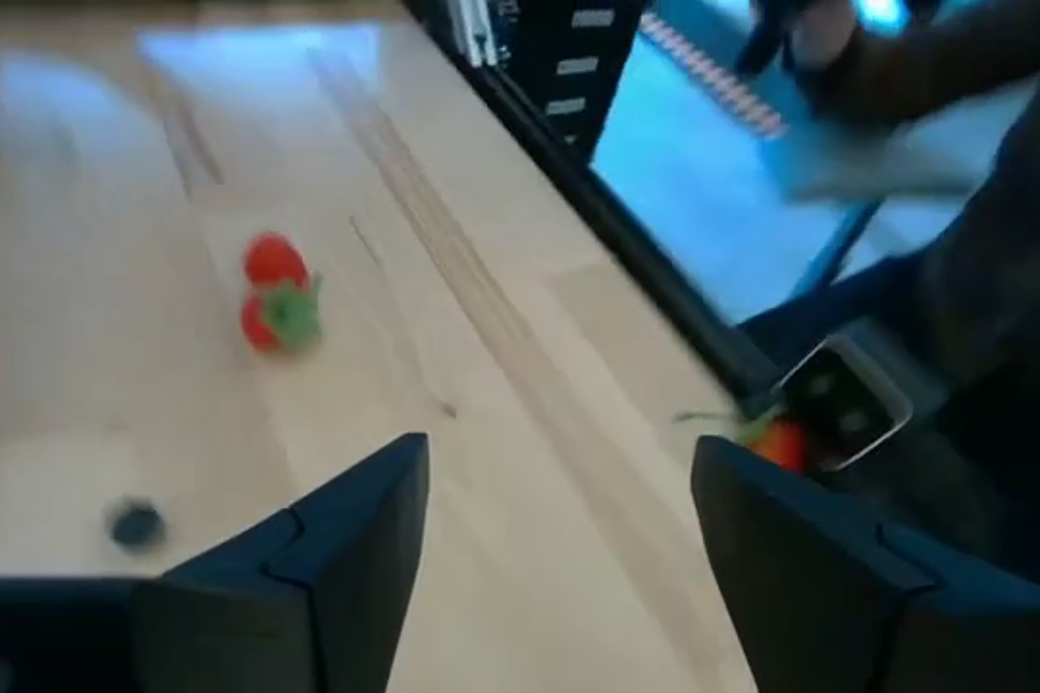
Prompt: Would you mind estimating how wide the red strawberry near (274, 258) is?
Response: 2.3 cm.

Prompt: Please report the distance between the lens and the red strawberry near (274, 258).
Response: 25.8 cm.

